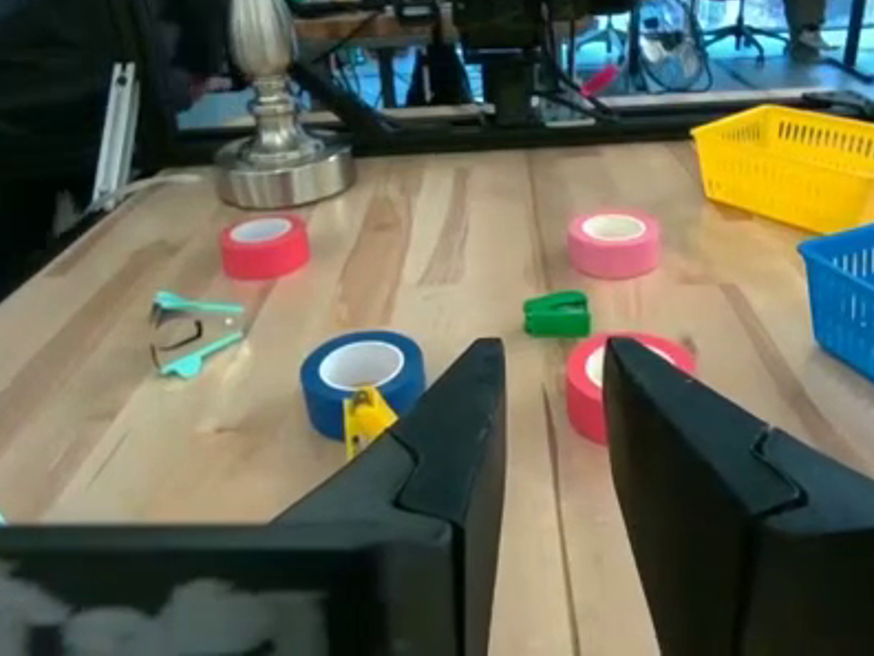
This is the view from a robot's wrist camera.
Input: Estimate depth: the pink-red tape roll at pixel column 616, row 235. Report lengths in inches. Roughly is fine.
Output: 19 in
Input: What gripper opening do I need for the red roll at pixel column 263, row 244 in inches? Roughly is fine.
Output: 2 in
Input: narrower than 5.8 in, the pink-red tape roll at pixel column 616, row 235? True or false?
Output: true
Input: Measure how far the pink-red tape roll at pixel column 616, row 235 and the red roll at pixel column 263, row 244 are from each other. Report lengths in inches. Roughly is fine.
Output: 10 in
